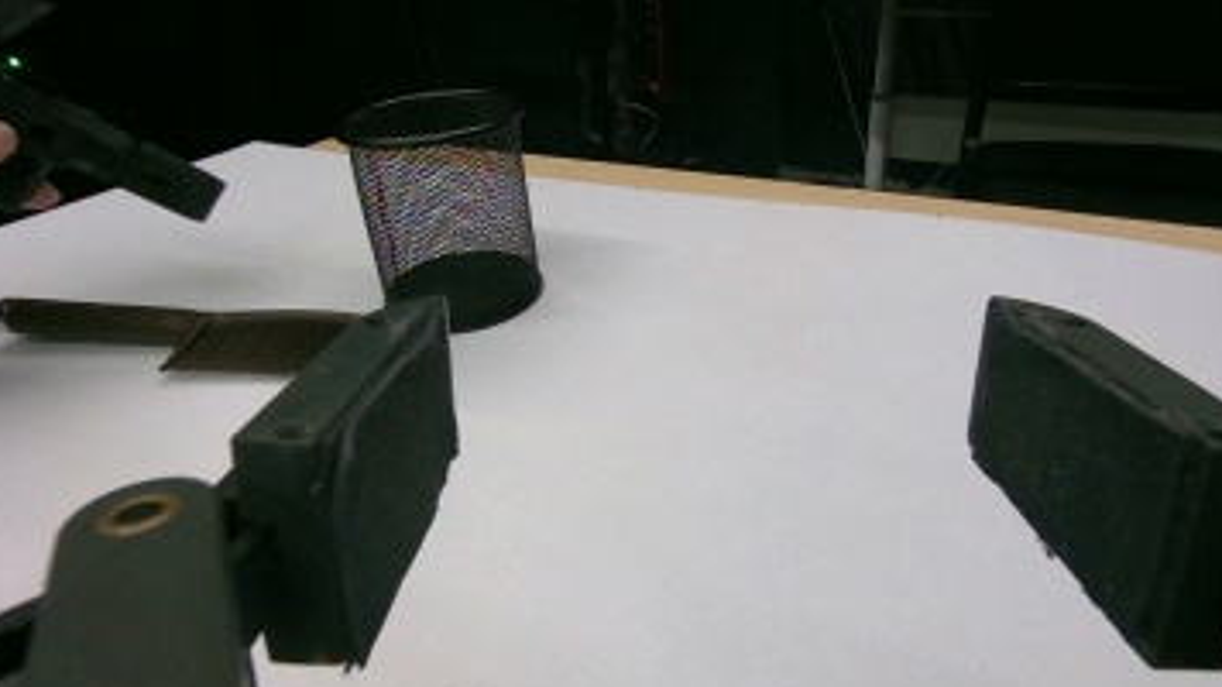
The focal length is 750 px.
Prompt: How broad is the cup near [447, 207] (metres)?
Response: 0.07 m

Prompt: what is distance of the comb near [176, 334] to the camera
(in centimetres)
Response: 36 cm

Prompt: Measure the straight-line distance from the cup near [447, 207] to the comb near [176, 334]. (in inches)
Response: 6 in

